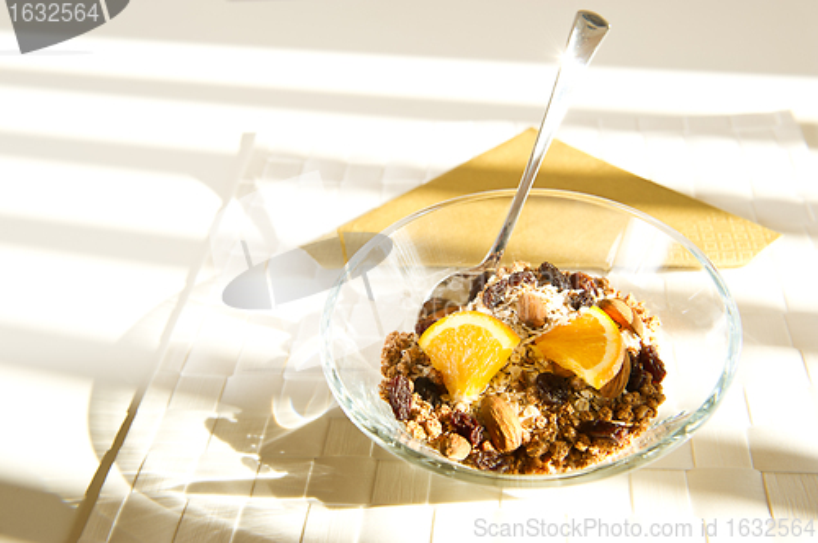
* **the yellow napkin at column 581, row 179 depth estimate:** 18.6 in
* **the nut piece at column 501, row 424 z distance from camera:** 13.1 in
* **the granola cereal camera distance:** 13.8 in
